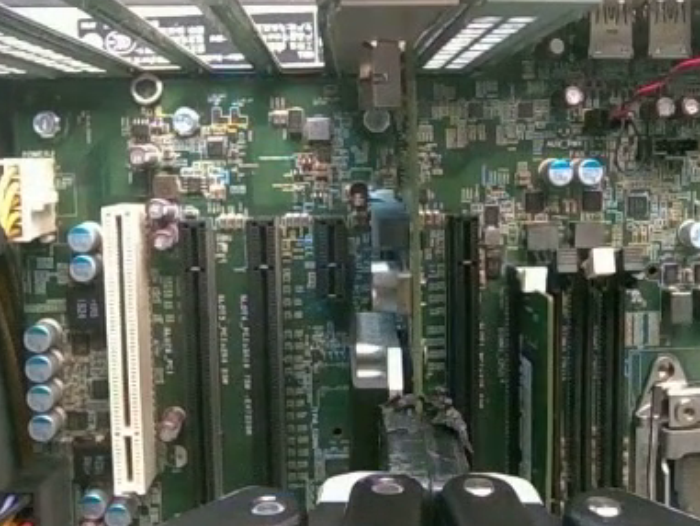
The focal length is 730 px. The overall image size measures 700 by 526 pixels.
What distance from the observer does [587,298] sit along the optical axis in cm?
22.7

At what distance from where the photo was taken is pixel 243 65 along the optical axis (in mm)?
210

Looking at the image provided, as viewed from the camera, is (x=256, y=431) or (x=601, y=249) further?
(x=256, y=431)

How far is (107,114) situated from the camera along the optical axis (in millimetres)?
221

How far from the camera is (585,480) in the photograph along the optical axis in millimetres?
236

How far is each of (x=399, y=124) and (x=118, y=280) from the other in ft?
0.316

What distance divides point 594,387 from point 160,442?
0.139m

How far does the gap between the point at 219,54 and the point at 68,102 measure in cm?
5.3

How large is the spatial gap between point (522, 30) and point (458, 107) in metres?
0.082

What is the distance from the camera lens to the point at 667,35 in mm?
205

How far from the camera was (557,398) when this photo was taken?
23.2 cm

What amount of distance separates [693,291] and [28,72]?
212 mm

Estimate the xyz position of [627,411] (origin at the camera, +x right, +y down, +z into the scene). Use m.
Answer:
(0.090, 0.048, 0.234)

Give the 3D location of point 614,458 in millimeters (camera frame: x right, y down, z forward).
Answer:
(86, 63, 236)

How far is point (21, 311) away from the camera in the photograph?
0.227 metres

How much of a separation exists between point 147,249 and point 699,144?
0.176 meters

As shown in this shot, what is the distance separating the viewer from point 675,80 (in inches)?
8.60

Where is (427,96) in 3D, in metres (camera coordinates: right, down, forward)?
(0.024, -0.052, 0.222)

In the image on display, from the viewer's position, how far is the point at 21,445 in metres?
0.231
